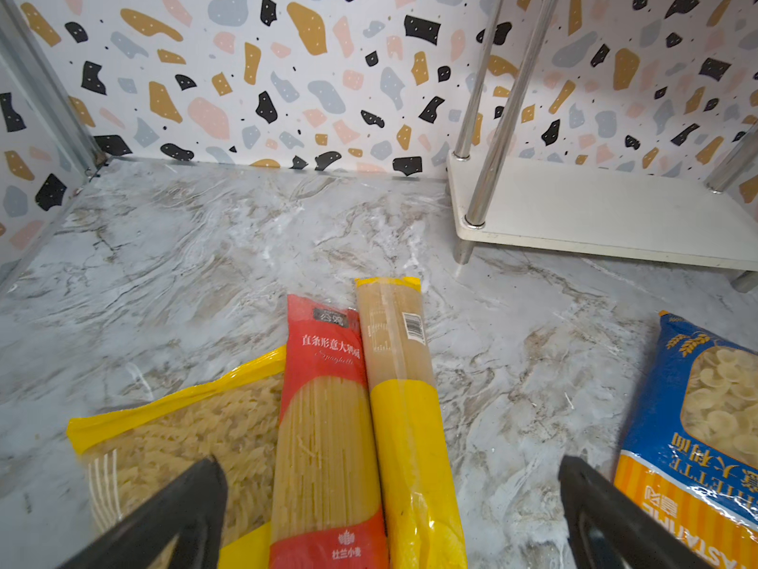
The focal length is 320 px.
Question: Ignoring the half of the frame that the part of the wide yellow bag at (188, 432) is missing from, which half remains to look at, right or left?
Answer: Left.

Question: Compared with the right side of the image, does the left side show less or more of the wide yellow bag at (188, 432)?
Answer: More.

